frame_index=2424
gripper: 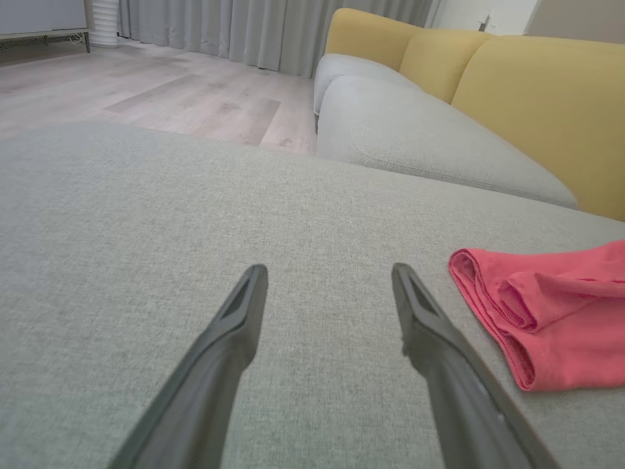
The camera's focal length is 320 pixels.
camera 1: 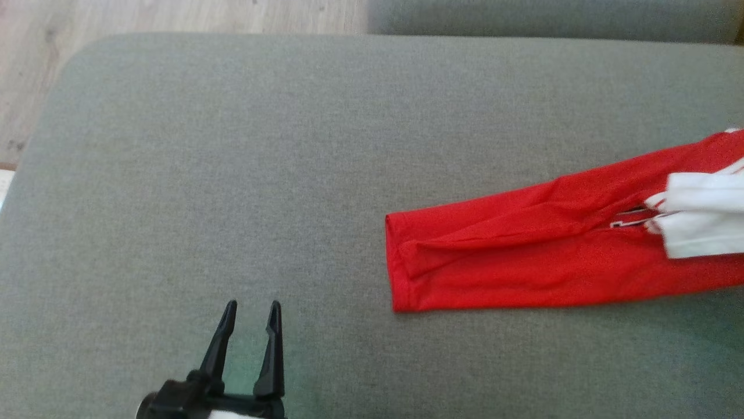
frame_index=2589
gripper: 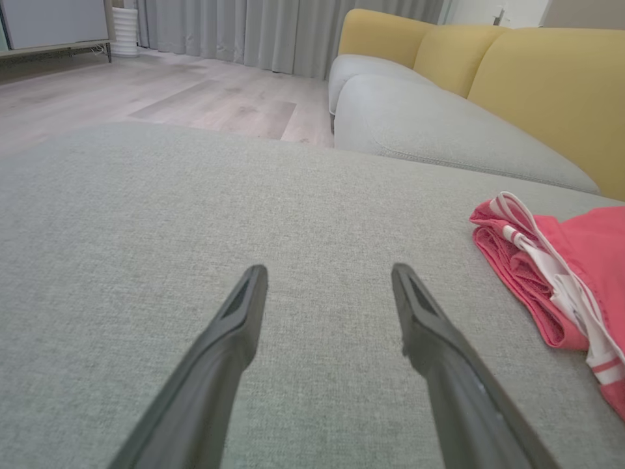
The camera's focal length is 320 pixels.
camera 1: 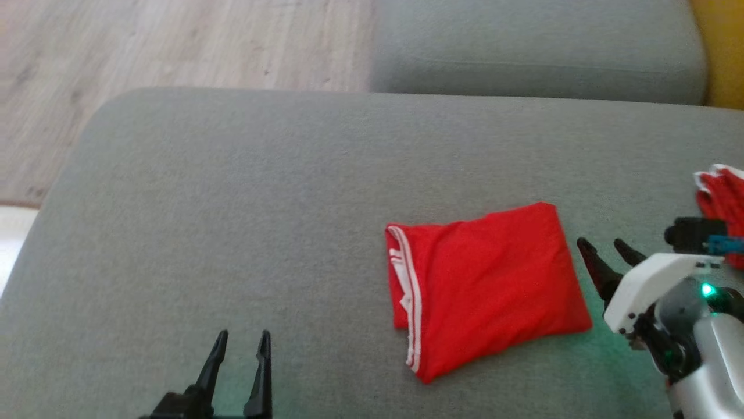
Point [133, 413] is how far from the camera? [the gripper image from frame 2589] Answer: 13.4 cm
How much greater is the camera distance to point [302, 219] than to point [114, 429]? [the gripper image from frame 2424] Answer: 14.2 cm
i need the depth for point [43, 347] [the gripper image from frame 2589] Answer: 15.0 cm
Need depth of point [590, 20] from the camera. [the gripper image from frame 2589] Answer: 122.0 cm
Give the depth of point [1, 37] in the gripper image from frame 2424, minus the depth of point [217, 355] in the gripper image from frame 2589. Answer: 161.5 cm
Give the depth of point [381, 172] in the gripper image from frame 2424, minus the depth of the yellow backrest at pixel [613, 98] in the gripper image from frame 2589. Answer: -30.4 cm
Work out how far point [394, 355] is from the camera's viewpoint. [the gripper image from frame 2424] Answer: 17.9 cm
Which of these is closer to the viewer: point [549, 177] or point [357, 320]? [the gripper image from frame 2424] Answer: Point [357, 320]
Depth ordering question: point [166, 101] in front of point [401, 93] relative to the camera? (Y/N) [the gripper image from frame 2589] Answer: N
